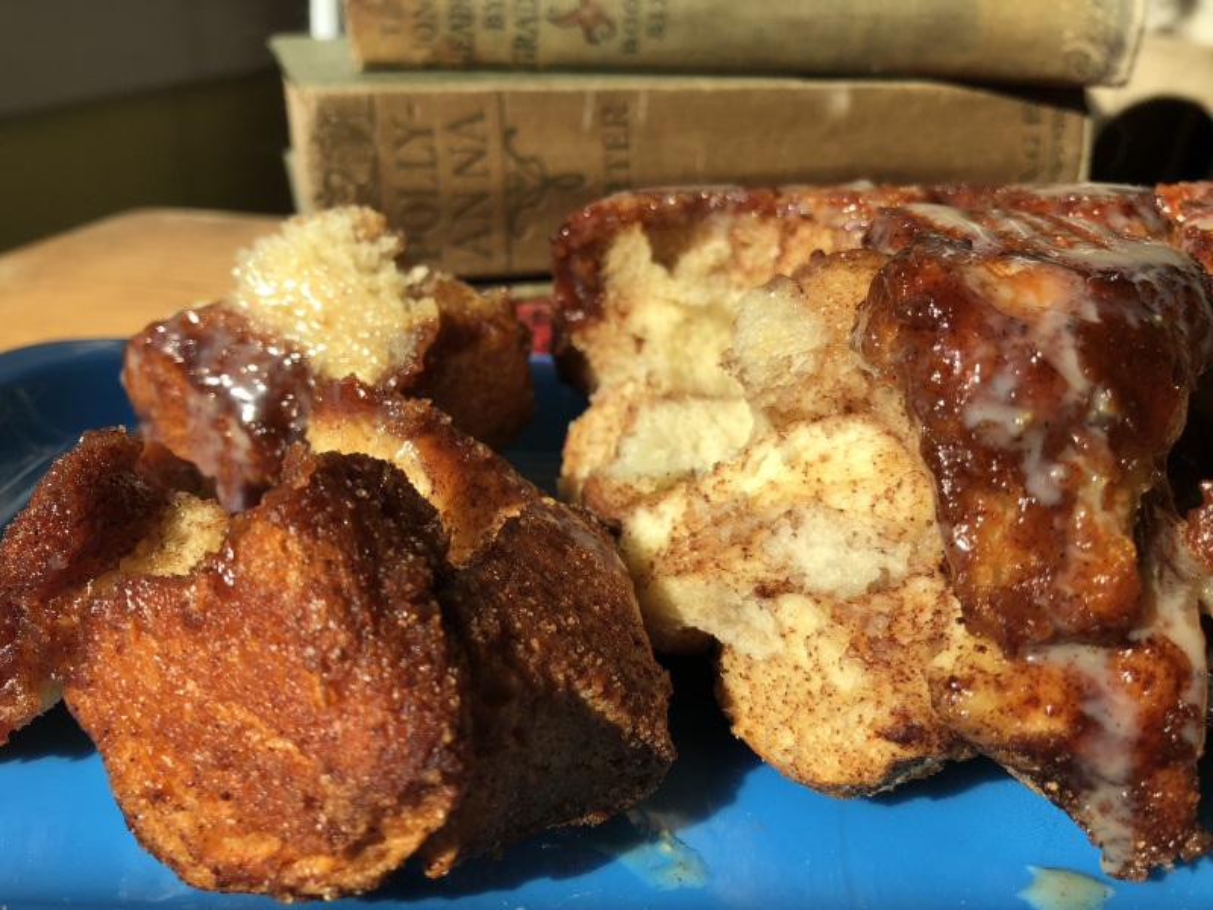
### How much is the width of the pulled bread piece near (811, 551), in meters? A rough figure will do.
roughly 0.04 metres

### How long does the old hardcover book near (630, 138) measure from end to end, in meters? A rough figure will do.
roughly 0.19 metres

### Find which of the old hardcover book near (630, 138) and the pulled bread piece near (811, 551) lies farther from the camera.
the old hardcover book

